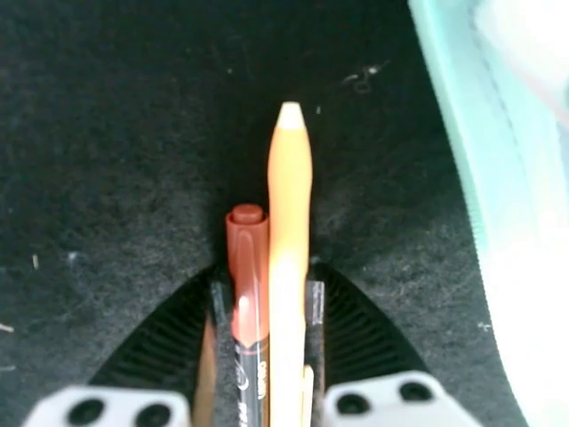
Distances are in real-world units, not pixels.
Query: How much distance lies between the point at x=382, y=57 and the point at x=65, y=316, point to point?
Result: Around 13.0 centimetres
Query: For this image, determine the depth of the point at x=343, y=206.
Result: Around 12.3 centimetres
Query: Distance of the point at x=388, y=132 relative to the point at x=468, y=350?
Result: Around 9.3 centimetres
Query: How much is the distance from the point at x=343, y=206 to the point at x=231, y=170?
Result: Around 3.6 centimetres
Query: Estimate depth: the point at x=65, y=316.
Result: Around 13.7 centimetres
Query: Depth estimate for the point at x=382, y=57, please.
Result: Around 10.5 centimetres
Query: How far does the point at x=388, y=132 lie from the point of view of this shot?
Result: Around 11.4 centimetres
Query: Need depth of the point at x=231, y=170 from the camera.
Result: Around 11.6 centimetres
